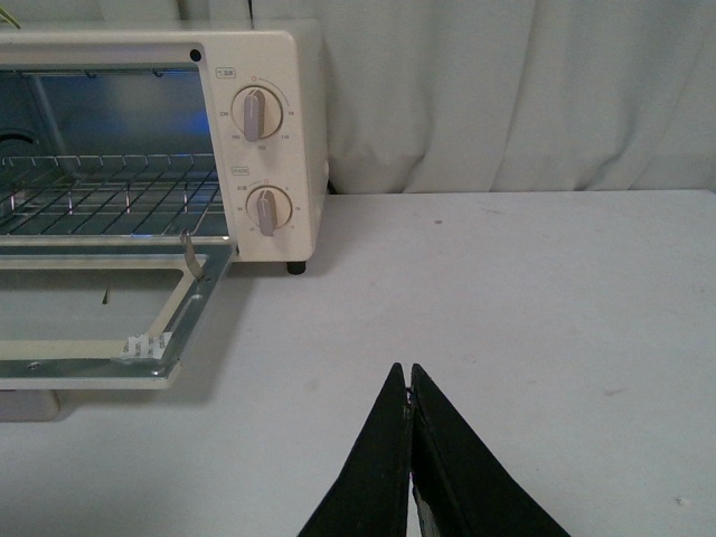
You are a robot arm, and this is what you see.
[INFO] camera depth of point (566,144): 54.0 centimetres.
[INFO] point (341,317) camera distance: 36.3 centimetres.
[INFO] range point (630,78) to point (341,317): 42.7 centimetres.
